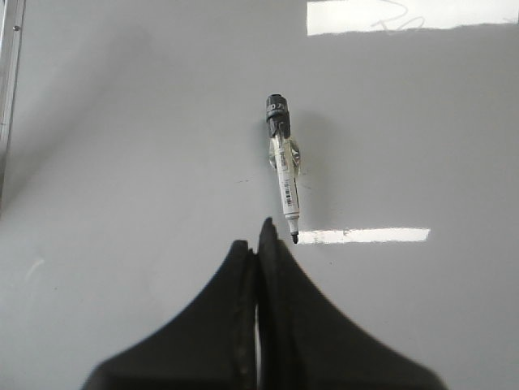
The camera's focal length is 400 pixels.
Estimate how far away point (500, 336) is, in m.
0.335
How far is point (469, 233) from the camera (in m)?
0.356
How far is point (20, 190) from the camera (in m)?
0.380
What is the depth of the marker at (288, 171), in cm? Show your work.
Real size ≈ 10.9 cm
Opposite edges: (269, 97), (299, 212)
Size in pixels = √((299 - 269)² + (212 - 97)²) = 119 px
Distance from the camera = focal length × real size / size in pixels = 400 × 10.9 / 119 = 36.6 cm
